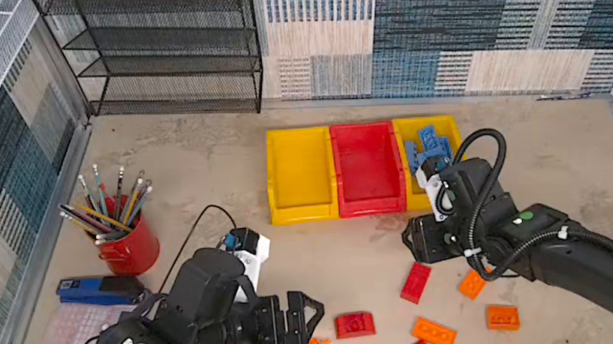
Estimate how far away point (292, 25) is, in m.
1.124
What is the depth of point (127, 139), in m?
1.190
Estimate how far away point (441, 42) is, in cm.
116.3
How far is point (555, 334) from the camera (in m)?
0.908
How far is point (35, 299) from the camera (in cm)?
96.4
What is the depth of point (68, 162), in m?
1.205
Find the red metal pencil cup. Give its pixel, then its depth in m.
(127, 257), 0.913 m
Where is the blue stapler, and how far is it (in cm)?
(70, 290), 92.4 cm
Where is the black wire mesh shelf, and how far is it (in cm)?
(139, 29), 112.4 cm
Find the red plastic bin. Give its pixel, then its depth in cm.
(377, 169), 113.2 cm
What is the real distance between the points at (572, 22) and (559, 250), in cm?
68.7
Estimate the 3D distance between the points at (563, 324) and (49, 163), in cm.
100.1
